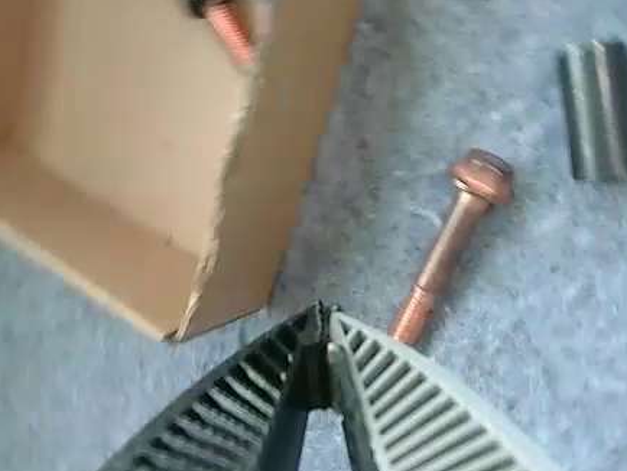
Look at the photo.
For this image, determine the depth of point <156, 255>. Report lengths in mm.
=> Approx. 247 millimeters
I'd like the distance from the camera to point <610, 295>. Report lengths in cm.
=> Approx. 17.7 centimeters
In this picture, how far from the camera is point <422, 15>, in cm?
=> Approx. 19.5 centimeters
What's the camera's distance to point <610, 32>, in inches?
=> Approx. 6.6 inches
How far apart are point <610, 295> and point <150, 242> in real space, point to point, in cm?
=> Approx. 16.6 centimeters
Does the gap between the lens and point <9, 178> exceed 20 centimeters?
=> Yes
